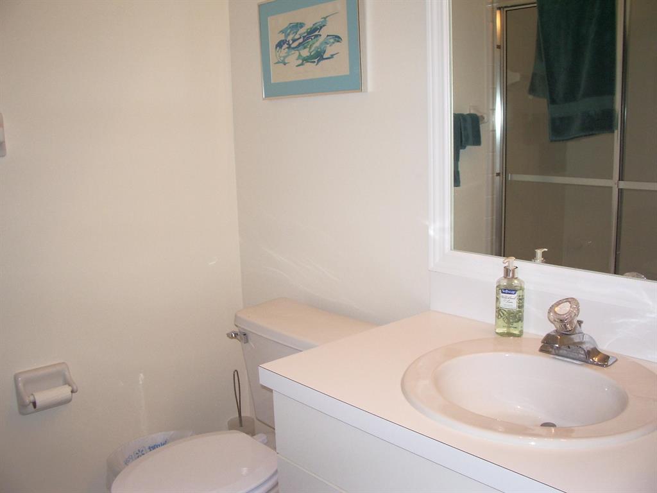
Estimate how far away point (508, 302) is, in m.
1.542
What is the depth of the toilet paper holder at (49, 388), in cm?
201.7
